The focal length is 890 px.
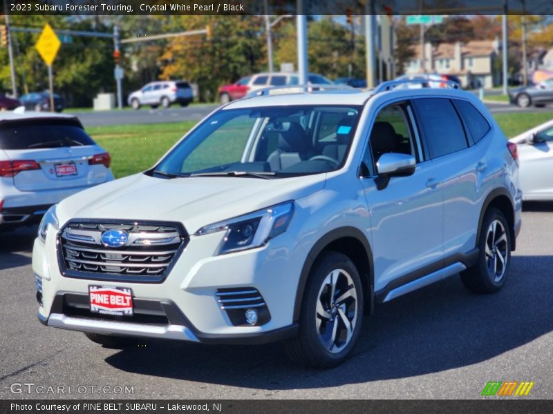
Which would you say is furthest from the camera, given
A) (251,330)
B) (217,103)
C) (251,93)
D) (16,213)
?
(217,103)

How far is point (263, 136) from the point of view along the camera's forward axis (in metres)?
6.74

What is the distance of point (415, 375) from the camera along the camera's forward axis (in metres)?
5.52

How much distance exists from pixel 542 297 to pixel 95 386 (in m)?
4.04

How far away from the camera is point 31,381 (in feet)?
18.4

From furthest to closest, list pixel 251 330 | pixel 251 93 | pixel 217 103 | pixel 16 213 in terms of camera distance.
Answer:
pixel 217 103 → pixel 16 213 → pixel 251 93 → pixel 251 330

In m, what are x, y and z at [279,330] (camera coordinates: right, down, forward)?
(0.02, 0.72, 5.15)

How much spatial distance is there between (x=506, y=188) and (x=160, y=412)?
4129mm

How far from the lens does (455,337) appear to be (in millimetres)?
6406

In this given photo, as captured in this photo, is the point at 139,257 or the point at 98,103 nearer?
the point at 139,257

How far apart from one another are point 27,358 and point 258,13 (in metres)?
65.0

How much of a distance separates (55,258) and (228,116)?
2084mm

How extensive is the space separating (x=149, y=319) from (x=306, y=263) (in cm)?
98

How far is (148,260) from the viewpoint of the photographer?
5141 millimetres

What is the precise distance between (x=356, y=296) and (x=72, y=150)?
5.67m

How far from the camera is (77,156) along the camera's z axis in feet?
34.6

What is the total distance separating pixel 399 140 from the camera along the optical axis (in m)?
6.79

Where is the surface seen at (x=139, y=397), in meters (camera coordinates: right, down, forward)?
(-0.80, 1.12, 5.20)

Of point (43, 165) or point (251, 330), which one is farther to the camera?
point (43, 165)

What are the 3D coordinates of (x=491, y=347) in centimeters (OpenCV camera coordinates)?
(148, 97, 612)

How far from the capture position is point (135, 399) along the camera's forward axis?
5.16 metres

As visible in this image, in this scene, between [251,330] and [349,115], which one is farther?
[349,115]

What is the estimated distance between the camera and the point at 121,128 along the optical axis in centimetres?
3378
